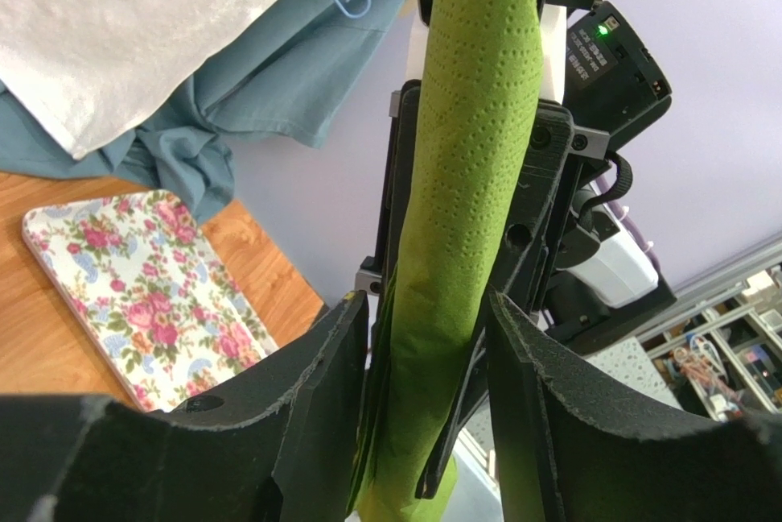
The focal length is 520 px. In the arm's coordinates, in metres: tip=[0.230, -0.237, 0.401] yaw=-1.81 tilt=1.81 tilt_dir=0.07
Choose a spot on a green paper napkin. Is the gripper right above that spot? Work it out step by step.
Green paper napkin: pixel (483, 53)
Going straight down, the gripper lands: below the picture
Error right in the picture ≈ -0.049 m
Error up in the picture ≈ -0.018 m (measured in the arm's xy plane; from this camera angle, the point appears above the landing spot)
Picture right, in the arm's axes = (cos(yaw), sin(yaw)) = (cos(-1.81), sin(-1.81)) = (-0.237, -0.972)
Picture up, in the arm's axes = (-sin(yaw), cos(yaw)) = (0.972, -0.237)
Move = error right · picture right + error up · picture up = -0.049 · (-0.237, -0.972) + (-0.018) · (0.972, -0.237) = (-0.006, 0.052) m
Goal = tip + move = (0.230, -0.237) + (-0.006, 0.052) = (0.224, -0.185) m
Length of the move = √((-0.006)² + 0.052²) = 0.052 m
Lined up (within 0.02 m)? 0.052 ≥ 0.02, so no
